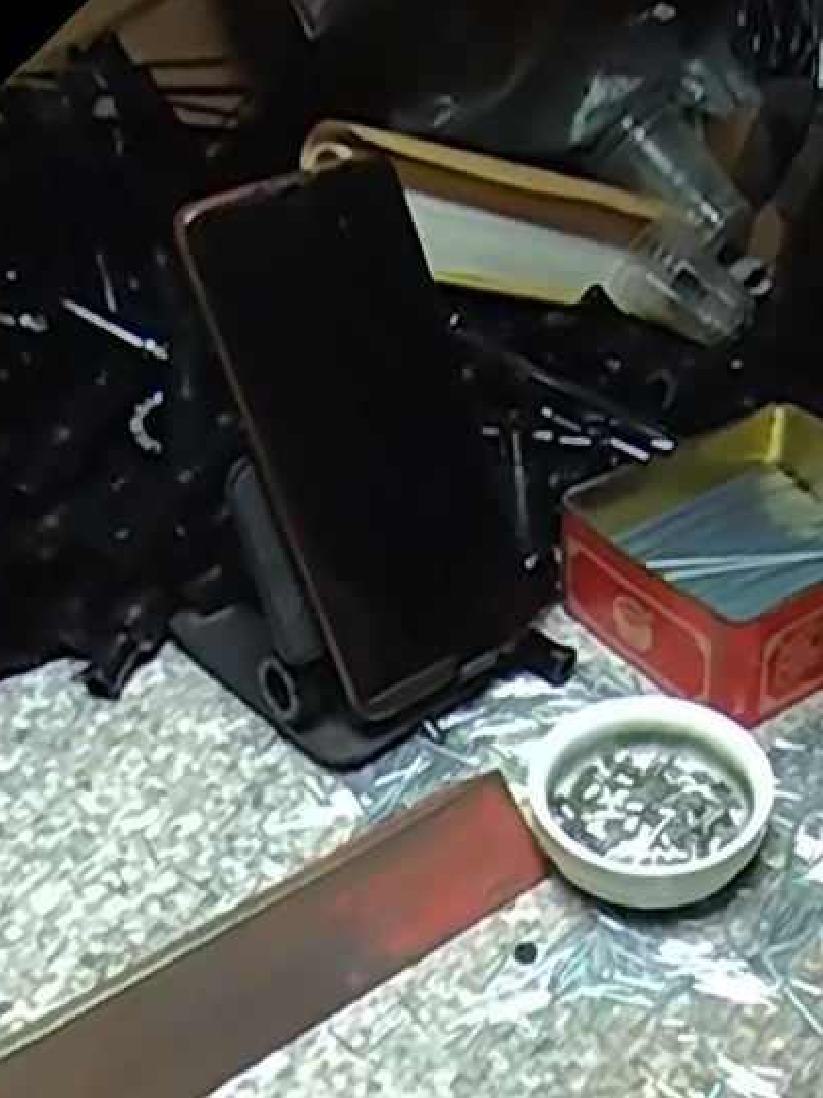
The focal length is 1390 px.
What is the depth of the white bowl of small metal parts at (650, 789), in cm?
42.0
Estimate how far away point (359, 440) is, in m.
0.430
